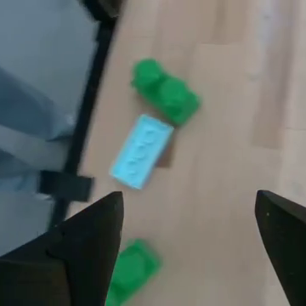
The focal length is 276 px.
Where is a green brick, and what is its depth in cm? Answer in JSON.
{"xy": [165, 89], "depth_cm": 23.4}
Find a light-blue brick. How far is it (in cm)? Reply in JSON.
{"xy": [141, 151], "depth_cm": 25.1}
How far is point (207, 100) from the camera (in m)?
0.26
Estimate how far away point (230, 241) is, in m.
0.23
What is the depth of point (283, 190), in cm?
22.7
